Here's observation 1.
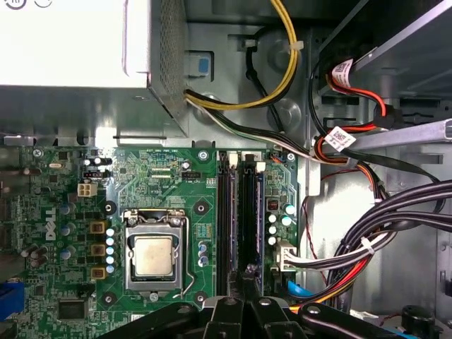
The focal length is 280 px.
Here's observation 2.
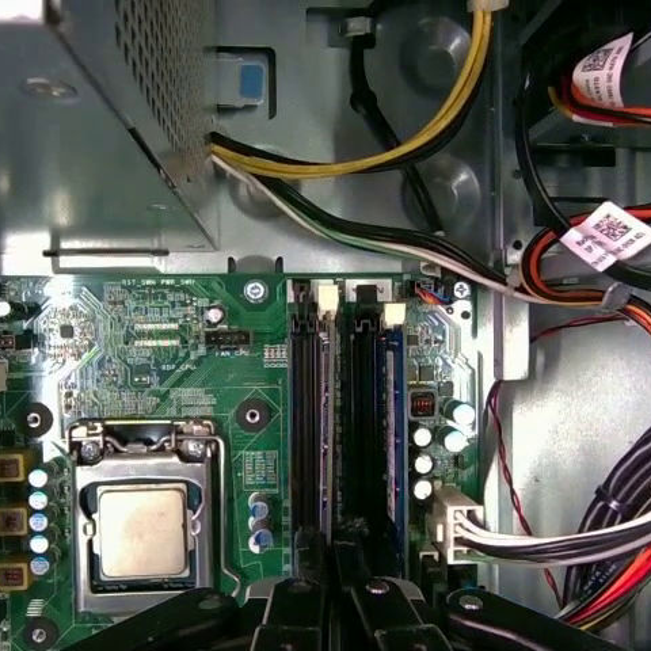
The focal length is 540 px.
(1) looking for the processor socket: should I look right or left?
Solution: Left.
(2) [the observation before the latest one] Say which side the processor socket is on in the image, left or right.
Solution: Left.
